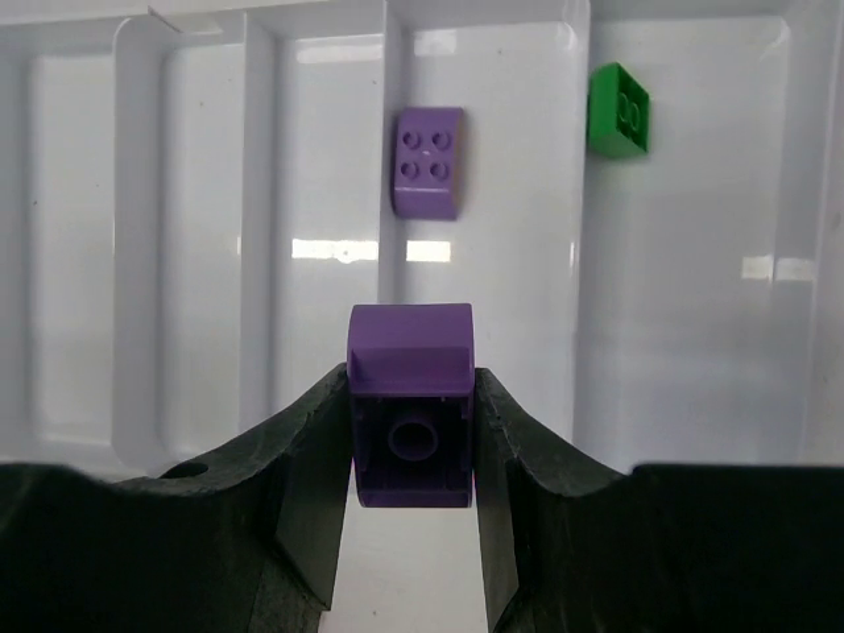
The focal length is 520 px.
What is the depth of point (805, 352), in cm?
26.6
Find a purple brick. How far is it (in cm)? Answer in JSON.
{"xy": [410, 350], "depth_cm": 13.1}
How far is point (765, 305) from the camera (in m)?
0.27
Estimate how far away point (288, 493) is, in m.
0.08
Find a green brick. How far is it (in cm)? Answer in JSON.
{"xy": [620, 110], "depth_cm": 24.4}
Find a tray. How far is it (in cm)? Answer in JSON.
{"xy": [264, 33], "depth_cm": 29.8}
